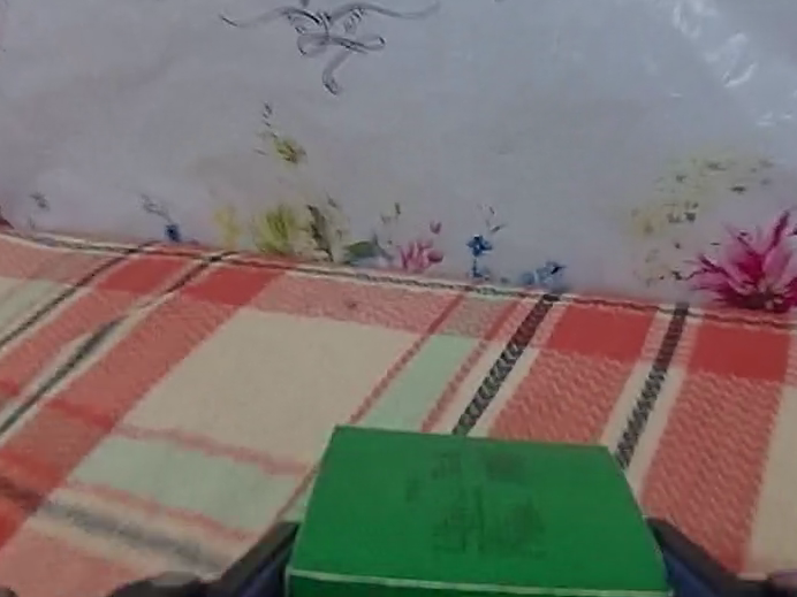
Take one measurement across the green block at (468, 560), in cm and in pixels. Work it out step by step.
Real size ≈ 5.3 cm
Endpoints: (293, 547), (664, 576)
Size in pixels = √((664 − 293)² + (576 − 547)²) = 372 px
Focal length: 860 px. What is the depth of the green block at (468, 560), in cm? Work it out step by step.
Distance from the camera = focal length × real size ÷ size in pixels = 860 × 5.3 ÷ 372 = 12.3 cm
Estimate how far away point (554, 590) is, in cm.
11.3
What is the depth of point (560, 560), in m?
0.119
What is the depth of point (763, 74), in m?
0.276
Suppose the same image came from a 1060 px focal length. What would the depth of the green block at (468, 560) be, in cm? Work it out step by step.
Distance from the camera = focal length × real size ÷ size in pixels = 1060 × 5.3 ÷ 372 = 15.1 cm
